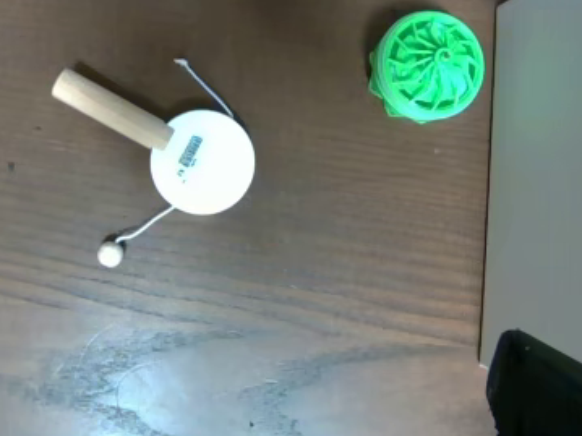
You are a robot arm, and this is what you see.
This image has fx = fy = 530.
**Please estimate how far the green spoked wheel toy seen at (427, 59) lies ahead of the gripper tips along its pointing axis.**
17.2 cm.

**how much do we shift the wrist sideways to center the fingers on the green spoked wheel toy seen at (427, 59)**
9.1 cm to the right.

